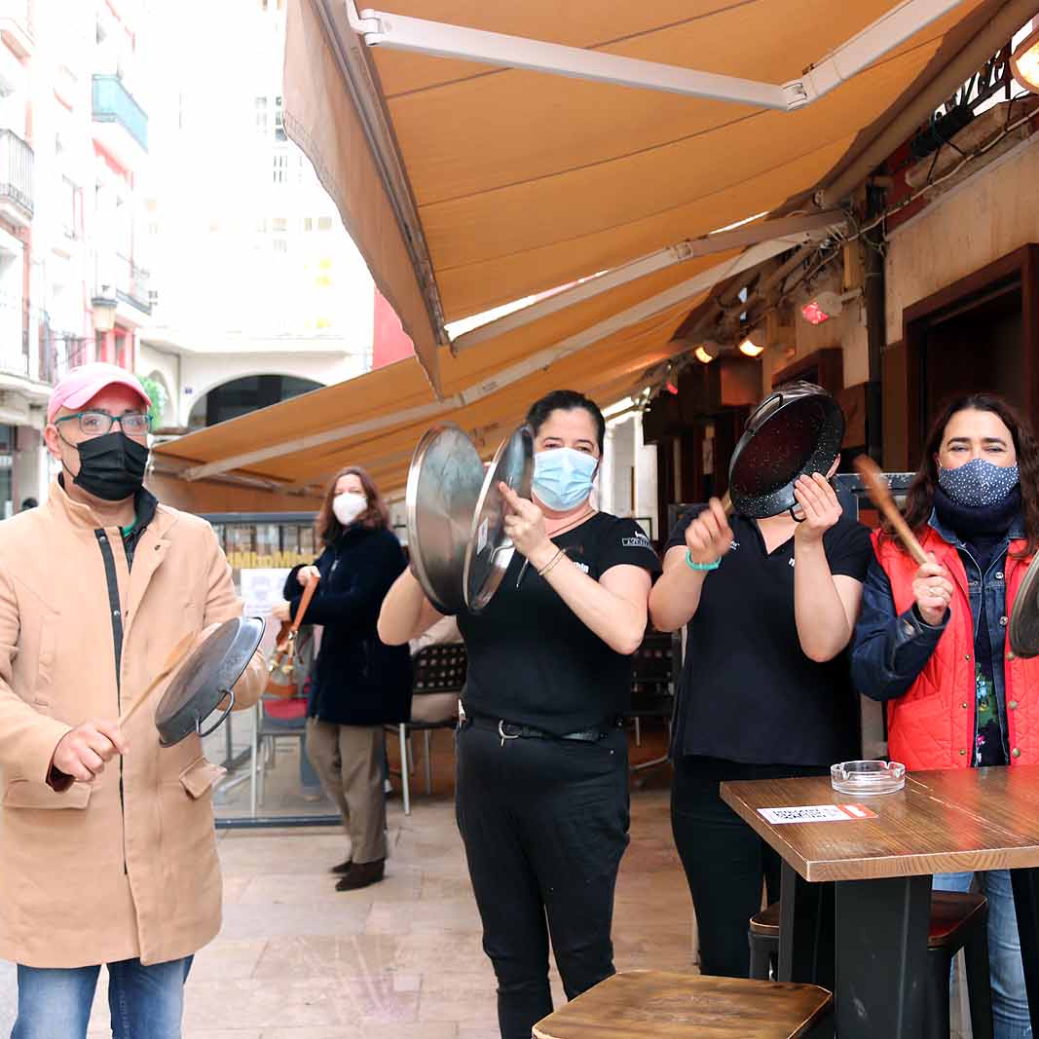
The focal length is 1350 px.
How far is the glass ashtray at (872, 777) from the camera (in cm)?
251.8
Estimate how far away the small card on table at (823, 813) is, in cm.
234.6
